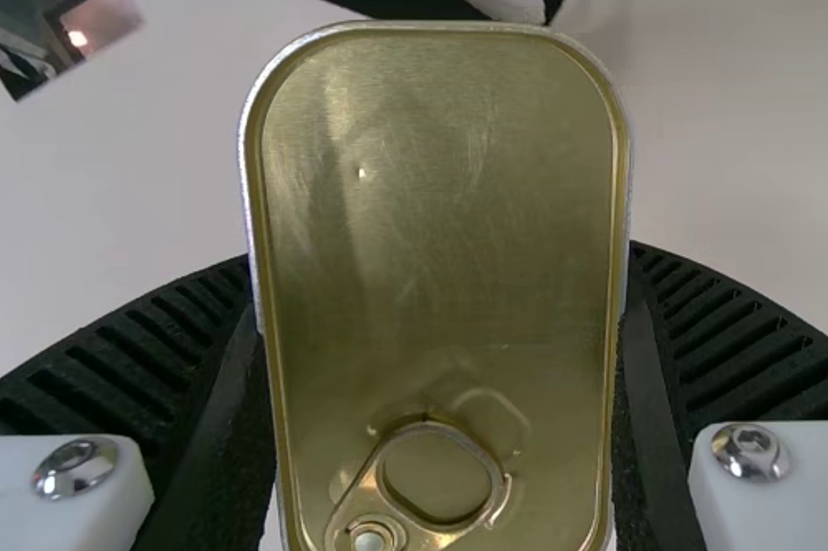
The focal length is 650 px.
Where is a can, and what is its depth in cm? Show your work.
Position in the image: (438, 167)
Edges: (259, 317), (618, 317)
Apparent size = 618 - 259 = 359 px
True size ≈ 5.3 cm
Distance from the camera = focal length · true size / apparent size = 650 · 5.3 / 359 = 9.6 cm
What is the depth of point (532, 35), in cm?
9.2
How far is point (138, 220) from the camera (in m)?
0.24
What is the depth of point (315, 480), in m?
0.10
